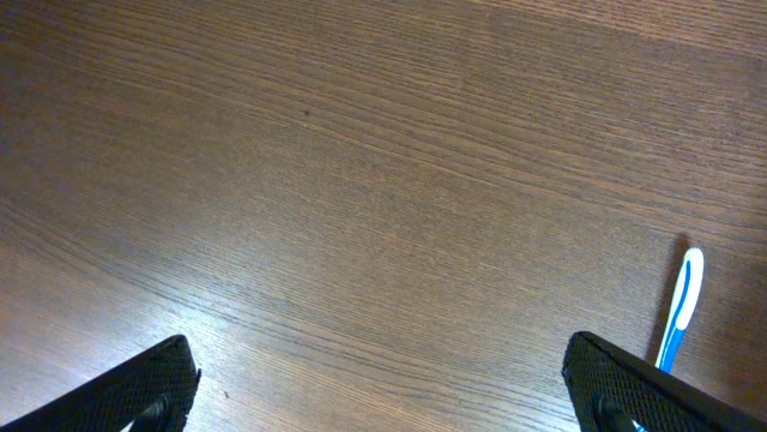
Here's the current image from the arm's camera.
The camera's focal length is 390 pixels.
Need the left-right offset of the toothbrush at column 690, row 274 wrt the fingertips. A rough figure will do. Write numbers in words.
right one hundred eighty-four millimetres
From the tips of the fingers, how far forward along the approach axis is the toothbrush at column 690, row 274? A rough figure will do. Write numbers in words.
one hundred twenty-two millimetres
